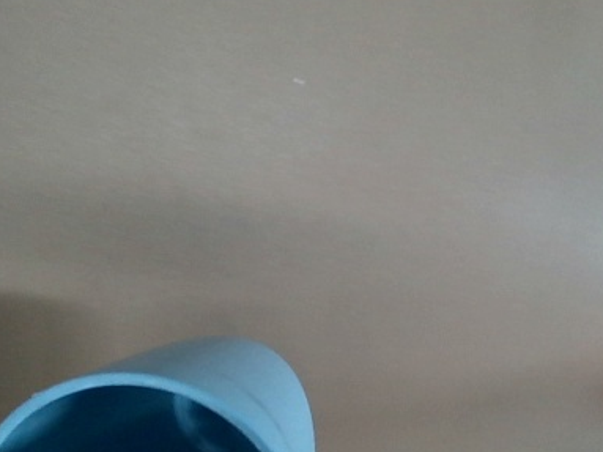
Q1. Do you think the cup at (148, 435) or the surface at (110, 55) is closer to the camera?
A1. the cup at (148, 435)

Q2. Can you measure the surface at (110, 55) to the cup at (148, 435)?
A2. approximately 16.3 cm

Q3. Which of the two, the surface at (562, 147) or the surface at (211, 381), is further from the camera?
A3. the surface at (562, 147)

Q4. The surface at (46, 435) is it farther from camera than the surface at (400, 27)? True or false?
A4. false

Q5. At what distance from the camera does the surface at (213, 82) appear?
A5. approximately 30.6 cm

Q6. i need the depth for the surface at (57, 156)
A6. approximately 26.9 cm

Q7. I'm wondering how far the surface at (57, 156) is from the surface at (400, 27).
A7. approximately 21.1 cm

